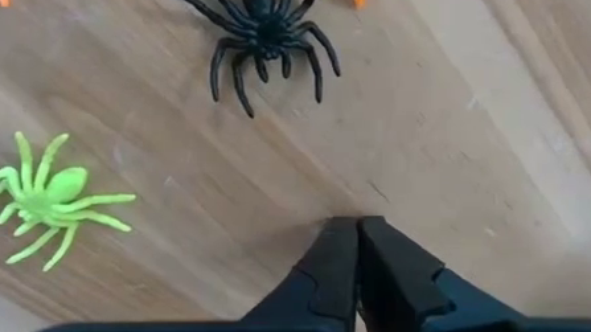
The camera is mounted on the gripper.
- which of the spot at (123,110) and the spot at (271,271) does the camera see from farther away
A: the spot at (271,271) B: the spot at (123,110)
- A
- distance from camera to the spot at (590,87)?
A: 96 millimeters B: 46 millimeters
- A
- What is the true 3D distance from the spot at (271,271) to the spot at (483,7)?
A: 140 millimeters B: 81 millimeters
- B
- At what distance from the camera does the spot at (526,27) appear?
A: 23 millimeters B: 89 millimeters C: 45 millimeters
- B
